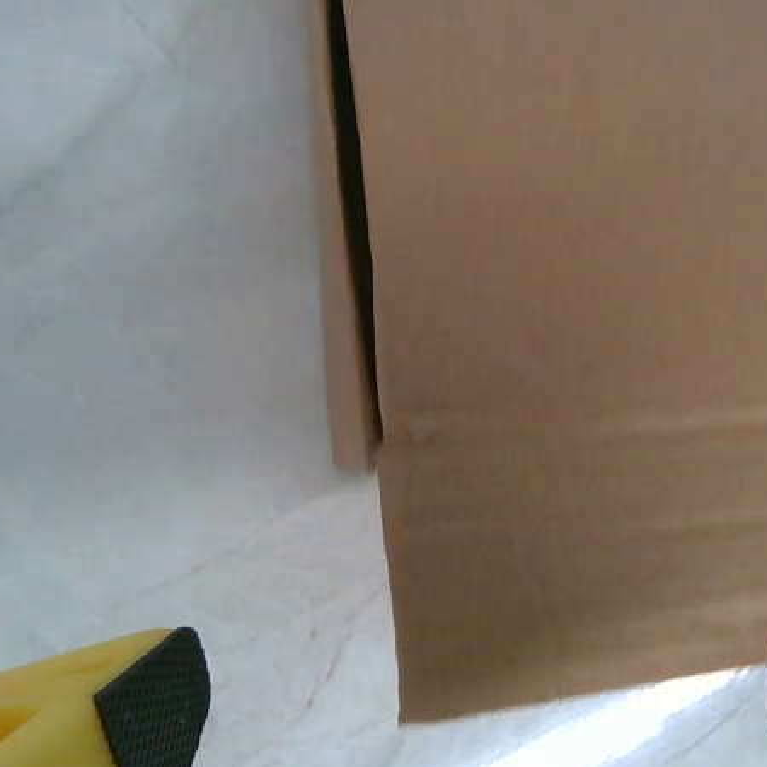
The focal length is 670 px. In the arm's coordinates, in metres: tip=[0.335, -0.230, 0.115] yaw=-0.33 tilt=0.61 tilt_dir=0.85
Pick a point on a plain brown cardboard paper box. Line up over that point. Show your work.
Plain brown cardboard paper box: pixel (704, 247)
Where the gripper would land: (405, 582)
Gap right in the image: about 0.087 m
Gap up in the image: about 0.093 m
Image right, in the arm's axes = (cos(yaw), sin(yaw)) = (cos(-0.33), sin(-0.33)) = (0.946, -0.324)
Image up, in the arm's axes = (-sin(yaw), cos(yaw)) = (0.324, 0.946)
Move = gap right * image right + gap up * image up = 0.087 * (0.946, -0.324) + 0.093 * (0.324, 0.946) = (0.112, 0.060) m
Target = tip + move = (0.335, -0.230) + (0.112, 0.060) = (0.447, -0.170) m
Length of the move = sqrt(0.112^2 + 0.060^2) = 0.127 m
Lined up to begin with (within 0.02 m)? 0.127 >= 0.02, so no
